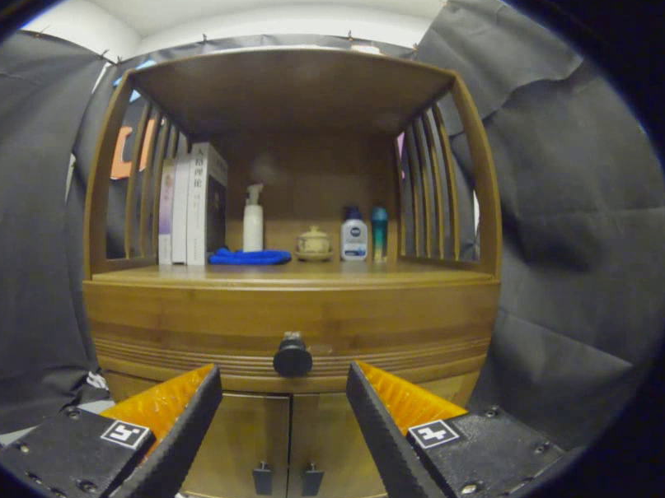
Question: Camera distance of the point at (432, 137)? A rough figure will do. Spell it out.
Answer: four hundred forty-six millimetres

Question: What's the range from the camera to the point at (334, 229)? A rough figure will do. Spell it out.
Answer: six hundred thirty-four millimetres

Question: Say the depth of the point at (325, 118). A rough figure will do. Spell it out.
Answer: five hundred forty-two millimetres

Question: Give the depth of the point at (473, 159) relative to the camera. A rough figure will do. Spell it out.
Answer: three hundred thirty millimetres

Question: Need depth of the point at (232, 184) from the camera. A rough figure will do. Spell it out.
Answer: five hundred ninety-six millimetres

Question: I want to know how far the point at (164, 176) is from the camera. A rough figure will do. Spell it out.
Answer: four hundred eighteen millimetres

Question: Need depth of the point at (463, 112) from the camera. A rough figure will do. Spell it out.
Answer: three hundred twenty-two millimetres

